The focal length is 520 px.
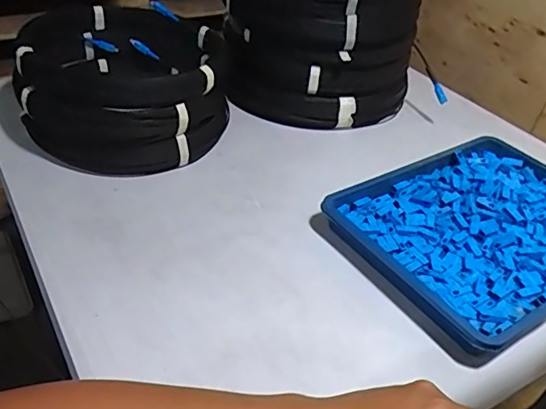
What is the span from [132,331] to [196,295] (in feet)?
0.237

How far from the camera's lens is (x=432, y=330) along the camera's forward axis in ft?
1.686

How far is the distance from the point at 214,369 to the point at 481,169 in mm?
449

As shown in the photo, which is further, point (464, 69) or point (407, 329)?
point (464, 69)

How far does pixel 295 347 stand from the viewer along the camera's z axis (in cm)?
49.2

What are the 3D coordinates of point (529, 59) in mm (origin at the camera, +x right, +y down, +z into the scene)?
(431, -246, 953)

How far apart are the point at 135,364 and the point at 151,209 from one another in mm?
201

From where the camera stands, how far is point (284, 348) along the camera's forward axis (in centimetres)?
48.9

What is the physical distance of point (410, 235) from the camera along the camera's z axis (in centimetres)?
62.0

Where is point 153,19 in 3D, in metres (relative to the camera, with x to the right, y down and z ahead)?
(-0.177, -0.273, 0.765)

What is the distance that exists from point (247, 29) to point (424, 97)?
12.21 inches

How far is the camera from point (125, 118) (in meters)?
0.619

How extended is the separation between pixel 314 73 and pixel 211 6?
0.940m

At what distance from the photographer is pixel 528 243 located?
2.028 feet

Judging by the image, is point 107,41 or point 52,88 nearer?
point 52,88

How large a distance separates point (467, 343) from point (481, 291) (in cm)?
8.4

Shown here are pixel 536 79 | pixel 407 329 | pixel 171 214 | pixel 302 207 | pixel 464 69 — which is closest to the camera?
pixel 407 329

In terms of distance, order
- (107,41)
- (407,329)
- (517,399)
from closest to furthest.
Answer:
(517,399) → (407,329) → (107,41)

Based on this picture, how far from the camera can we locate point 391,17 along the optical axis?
74.4 centimetres

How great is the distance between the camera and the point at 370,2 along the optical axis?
2.313 feet

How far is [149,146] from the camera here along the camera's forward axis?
25.48 inches

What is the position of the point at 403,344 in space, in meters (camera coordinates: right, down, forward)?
(0.122, 0.133, 0.509)

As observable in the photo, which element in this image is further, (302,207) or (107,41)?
(107,41)
